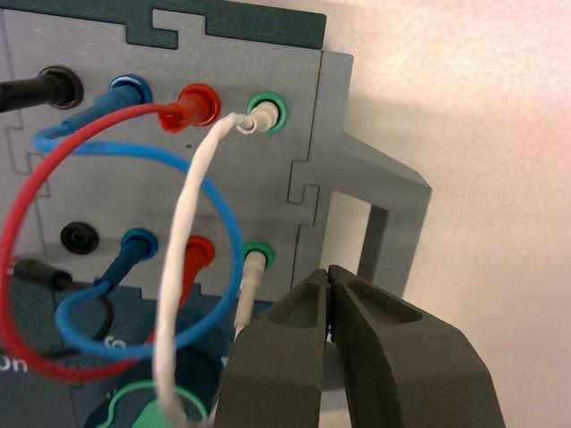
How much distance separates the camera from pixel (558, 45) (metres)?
0.205
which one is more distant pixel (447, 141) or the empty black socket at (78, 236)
pixel (447, 141)
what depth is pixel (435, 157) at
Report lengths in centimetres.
23.3
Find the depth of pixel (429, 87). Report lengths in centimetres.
21.7
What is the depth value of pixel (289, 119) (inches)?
5.6
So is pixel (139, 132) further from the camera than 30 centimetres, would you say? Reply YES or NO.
NO
